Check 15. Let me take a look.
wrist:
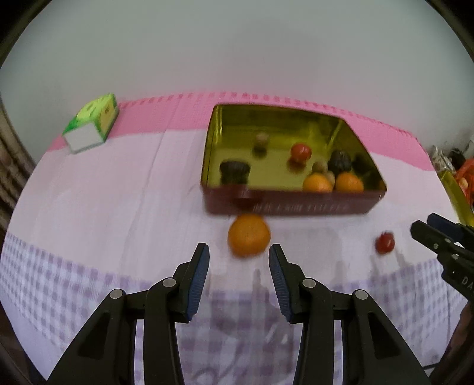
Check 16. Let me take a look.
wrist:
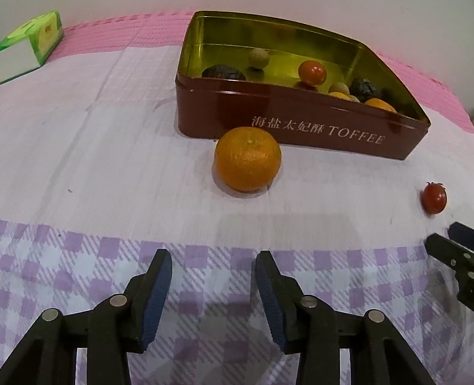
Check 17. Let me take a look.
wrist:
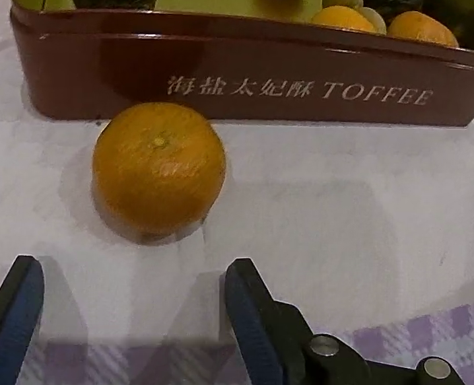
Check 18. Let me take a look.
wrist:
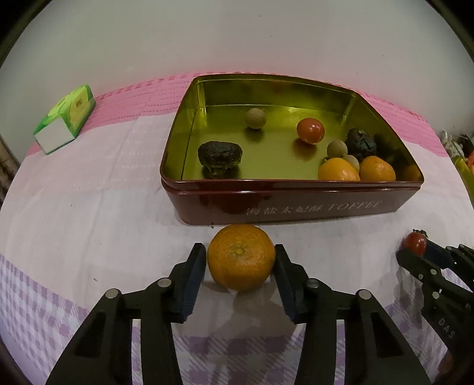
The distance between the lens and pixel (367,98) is 0.28 metres.
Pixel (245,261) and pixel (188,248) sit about 0.05 metres from each other.
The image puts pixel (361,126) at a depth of 0.20 metres.
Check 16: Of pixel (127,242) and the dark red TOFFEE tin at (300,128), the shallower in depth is pixel (127,242).
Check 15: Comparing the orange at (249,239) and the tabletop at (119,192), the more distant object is the tabletop.
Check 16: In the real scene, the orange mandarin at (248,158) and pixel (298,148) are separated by 0.07 metres, point to point.
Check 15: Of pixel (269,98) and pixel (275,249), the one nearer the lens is pixel (275,249).
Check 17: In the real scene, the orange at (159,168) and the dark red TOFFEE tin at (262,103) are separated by 0.06 metres, point to point.
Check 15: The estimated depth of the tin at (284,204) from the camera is 0.18 metres.
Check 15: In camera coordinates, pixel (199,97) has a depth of 0.36 metres.
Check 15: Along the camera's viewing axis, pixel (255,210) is 0.19 metres out.
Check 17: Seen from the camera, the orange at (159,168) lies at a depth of 0.11 metres.
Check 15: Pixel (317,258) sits 0.18 metres from the camera.
